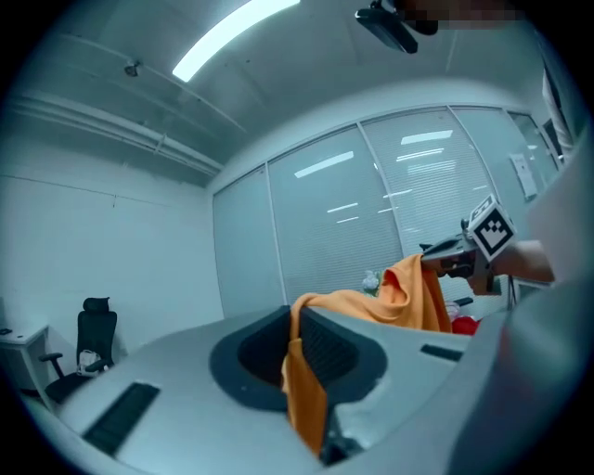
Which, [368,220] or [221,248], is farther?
[221,248]

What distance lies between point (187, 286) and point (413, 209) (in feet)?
8.348

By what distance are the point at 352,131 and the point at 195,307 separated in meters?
2.749

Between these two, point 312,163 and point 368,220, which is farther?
point 312,163

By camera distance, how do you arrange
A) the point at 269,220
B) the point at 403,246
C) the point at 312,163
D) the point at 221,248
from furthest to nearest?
the point at 221,248
the point at 269,220
the point at 312,163
the point at 403,246

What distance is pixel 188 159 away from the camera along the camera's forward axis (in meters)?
1.554

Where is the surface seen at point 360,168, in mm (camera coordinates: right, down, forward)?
(584, -612, 1102)

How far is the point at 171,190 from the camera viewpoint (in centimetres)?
160.4

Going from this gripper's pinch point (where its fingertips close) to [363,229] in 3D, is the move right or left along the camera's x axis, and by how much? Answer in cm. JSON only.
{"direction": "right", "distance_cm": 55.0}

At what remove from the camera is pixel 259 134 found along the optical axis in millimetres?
1715

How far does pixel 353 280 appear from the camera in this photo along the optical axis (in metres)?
1.076

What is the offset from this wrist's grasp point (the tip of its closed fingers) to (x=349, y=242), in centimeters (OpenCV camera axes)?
(44.5, -0.8, 100.4)

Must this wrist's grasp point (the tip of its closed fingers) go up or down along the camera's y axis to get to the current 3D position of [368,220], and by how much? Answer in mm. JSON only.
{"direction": "up", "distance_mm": 190}

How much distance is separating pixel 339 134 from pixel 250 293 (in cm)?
201.0

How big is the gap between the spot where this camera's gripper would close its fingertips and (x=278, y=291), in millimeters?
1373

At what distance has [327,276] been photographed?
1177 millimetres

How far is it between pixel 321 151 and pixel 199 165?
1.793 meters

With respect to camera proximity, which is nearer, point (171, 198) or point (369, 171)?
point (369, 171)

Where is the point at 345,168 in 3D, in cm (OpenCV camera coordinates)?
(46.5, -63.0, 116.2)

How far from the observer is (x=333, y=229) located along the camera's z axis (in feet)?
3.877

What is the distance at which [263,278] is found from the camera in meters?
1.479

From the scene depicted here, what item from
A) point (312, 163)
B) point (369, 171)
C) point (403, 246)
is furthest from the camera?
point (312, 163)

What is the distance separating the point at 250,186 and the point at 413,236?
5.898 ft

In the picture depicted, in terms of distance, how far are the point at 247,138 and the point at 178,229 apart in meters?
1.671

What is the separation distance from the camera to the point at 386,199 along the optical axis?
0.995 meters

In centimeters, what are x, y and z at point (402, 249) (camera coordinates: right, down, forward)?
(82.2, 9.2, 91.4)

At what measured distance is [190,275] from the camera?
5.167ft
